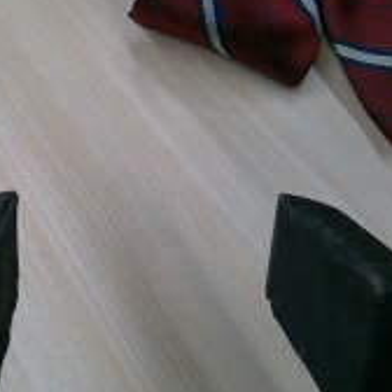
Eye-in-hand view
point (273, 166) distance from viewpoint: 0.183 m
Euclidean point (10, 24)–point (45, 283): 0.105 m
point (45, 283) camera distance: 0.166 m
camera-to-point (122, 24) distance: 0.195 m
estimated depth of point (47, 288): 0.166 m
3D dist point (122, 24) to point (309, 162): 0.087 m
